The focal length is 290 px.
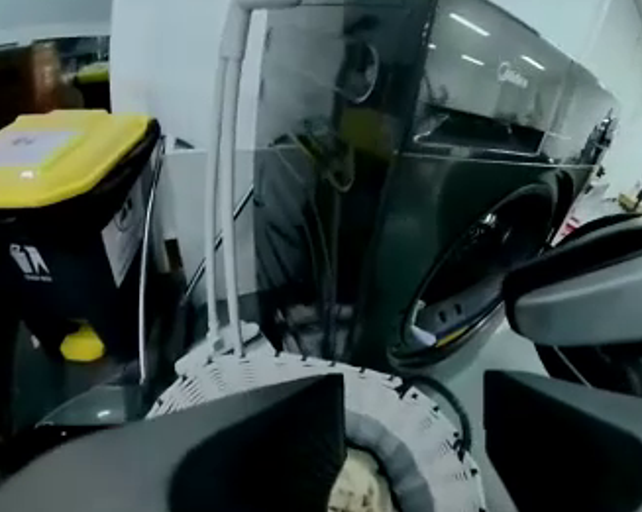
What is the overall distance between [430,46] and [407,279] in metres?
0.253

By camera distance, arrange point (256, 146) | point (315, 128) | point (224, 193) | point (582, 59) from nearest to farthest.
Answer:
point (315, 128)
point (224, 193)
point (256, 146)
point (582, 59)

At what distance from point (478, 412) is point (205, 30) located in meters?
1.289

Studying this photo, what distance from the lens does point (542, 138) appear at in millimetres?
261

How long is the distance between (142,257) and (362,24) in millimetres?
703

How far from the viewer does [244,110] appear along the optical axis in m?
0.782

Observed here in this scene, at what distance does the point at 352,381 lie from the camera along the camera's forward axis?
420 mm

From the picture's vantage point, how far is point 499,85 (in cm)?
19.8

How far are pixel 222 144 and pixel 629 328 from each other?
457 millimetres

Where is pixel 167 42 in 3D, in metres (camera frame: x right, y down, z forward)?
(-0.413, -0.508, 0.634)

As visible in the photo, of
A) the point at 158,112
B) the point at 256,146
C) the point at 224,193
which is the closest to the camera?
the point at 224,193

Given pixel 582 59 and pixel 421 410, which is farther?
pixel 582 59

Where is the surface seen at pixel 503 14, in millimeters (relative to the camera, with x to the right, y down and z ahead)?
(131, -193, 158)

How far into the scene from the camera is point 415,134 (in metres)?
0.211

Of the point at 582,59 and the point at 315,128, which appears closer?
the point at 315,128

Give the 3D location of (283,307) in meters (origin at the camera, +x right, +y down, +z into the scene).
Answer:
(-0.083, 0.112, 0.669)

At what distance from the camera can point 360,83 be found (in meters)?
0.241

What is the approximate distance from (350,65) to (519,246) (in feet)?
1.824

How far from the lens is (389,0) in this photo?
184 millimetres

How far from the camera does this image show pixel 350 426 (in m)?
0.514

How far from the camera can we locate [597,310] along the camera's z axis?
0.272 ft

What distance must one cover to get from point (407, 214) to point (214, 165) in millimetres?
337

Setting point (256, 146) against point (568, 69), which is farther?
point (256, 146)
